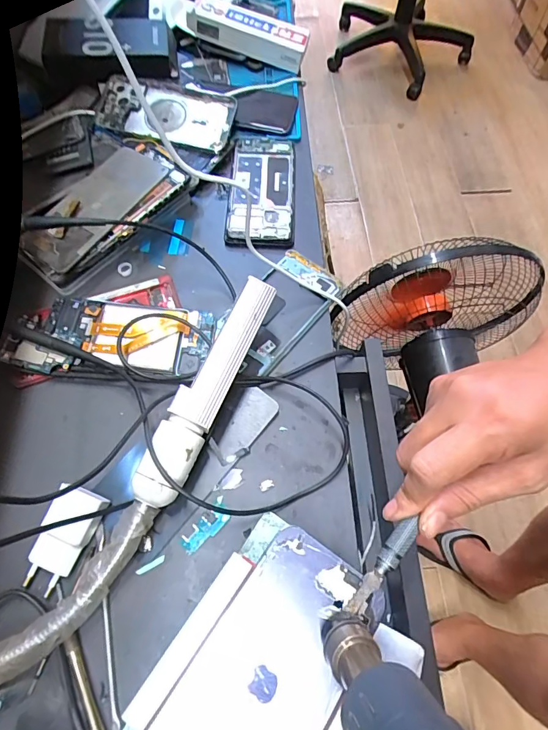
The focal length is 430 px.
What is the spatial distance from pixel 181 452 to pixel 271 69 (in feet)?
1.783

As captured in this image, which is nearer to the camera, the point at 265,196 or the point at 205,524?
the point at 205,524

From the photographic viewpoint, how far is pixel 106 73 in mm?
526

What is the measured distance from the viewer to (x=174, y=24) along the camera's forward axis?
1.884 feet

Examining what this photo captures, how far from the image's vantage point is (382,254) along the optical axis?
4.681 feet

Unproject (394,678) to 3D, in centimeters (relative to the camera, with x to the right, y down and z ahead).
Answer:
(4.9, 12.8, 17.7)

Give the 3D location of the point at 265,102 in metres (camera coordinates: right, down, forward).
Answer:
(-0.010, -0.331, 0.544)

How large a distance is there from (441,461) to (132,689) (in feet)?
0.841

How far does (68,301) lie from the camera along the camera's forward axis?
0.410m

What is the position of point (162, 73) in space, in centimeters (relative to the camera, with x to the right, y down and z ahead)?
(-14.0, -36.7, 54.3)

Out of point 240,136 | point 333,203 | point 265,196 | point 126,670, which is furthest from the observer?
point 333,203

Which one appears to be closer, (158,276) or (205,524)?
(205,524)

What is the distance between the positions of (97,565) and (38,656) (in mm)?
64

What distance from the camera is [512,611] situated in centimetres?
99.1

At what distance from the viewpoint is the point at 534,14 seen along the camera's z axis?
163.5 cm

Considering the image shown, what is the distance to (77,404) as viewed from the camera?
380 millimetres

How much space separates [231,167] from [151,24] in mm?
234

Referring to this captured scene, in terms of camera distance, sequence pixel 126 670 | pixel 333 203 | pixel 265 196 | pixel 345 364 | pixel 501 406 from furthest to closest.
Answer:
pixel 333 203 > pixel 265 196 > pixel 345 364 > pixel 126 670 > pixel 501 406

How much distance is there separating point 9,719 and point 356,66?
2336mm

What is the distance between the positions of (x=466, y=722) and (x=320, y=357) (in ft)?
3.093

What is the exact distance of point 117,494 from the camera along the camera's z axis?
35.0 centimetres

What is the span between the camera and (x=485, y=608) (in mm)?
996

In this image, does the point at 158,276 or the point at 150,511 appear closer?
the point at 150,511
